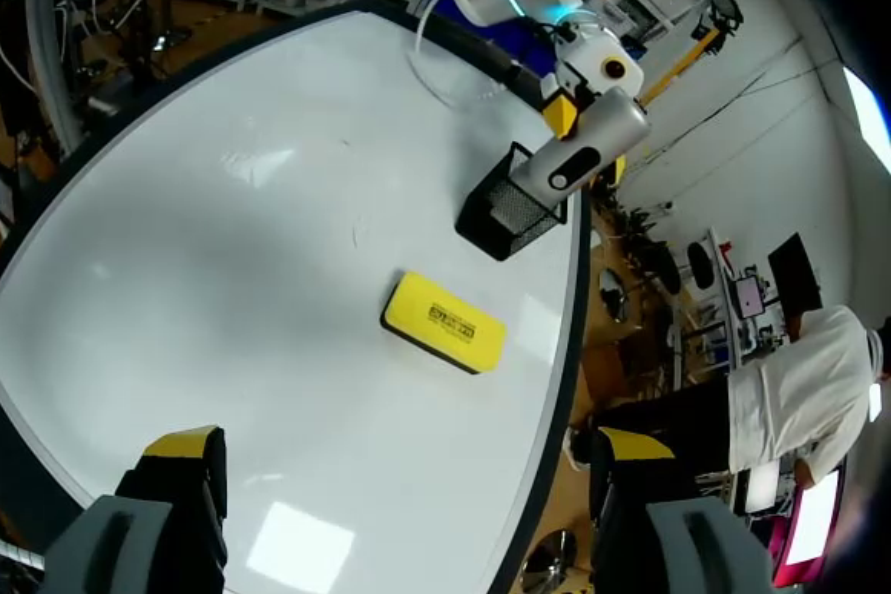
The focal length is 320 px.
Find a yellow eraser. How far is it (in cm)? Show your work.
Location: (445, 321)
Endpoints: (431, 352), (460, 299)
Size in the image = √((460 - 431)² + (352 - 299)²) = 60 px
Physical size ≈ 5.4 cm
Distance from the camera = focal length × physical size / size in the image = 320 × 5.4 / 60 = 28.8 cm
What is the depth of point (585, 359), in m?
1.453
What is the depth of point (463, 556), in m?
0.222
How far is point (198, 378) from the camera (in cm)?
20.1
